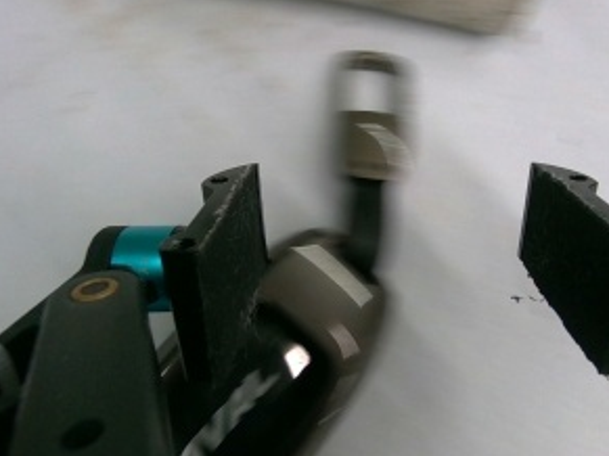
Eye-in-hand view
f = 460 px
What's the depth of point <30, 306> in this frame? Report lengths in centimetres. 11.6 centimetres
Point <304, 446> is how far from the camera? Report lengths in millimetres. 107 millimetres
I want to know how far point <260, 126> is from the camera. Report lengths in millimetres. 132 millimetres
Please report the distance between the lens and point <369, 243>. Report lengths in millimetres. 127 millimetres
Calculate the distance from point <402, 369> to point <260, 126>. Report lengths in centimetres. 7.9 centimetres
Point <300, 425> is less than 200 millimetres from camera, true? Yes
